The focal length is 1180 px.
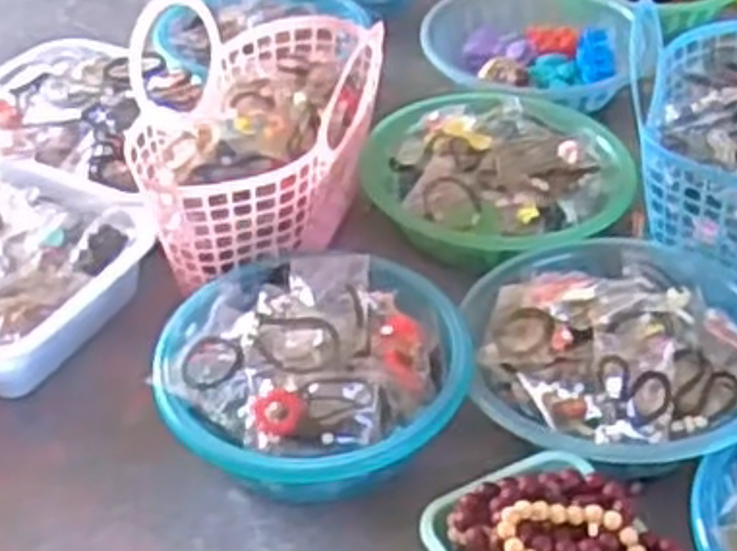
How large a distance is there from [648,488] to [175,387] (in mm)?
346

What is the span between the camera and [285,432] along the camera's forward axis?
805 mm

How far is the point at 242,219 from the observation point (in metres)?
0.895

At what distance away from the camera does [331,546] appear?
0.819 meters

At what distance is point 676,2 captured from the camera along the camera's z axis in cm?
137.5

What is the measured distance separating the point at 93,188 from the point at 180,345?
0.749 feet

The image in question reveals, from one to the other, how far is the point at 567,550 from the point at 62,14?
3.287 feet

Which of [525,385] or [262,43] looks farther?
[262,43]

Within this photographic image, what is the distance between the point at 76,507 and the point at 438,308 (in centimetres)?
30.0

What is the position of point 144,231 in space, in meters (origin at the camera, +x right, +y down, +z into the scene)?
(-0.186, -0.037, 0.985)

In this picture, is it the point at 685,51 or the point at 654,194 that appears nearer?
the point at 654,194

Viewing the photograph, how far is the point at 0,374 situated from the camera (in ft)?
2.957

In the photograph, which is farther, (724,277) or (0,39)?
(0,39)

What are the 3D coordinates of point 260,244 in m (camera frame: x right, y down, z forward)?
(-0.083, -0.024, 0.912)

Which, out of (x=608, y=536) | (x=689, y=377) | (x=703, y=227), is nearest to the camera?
(x=608, y=536)

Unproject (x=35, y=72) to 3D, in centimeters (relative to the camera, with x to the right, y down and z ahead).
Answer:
(-32.6, -19.9, 116.3)

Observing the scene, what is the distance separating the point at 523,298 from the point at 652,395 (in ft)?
0.478

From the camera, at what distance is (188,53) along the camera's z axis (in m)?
1.200

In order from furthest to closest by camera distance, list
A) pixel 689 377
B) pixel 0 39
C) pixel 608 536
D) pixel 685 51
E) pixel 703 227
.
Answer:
pixel 0 39, pixel 685 51, pixel 703 227, pixel 689 377, pixel 608 536

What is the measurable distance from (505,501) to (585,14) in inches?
30.92

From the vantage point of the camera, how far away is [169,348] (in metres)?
0.859

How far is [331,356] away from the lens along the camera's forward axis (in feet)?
2.753

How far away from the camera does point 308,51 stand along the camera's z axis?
3.545 ft
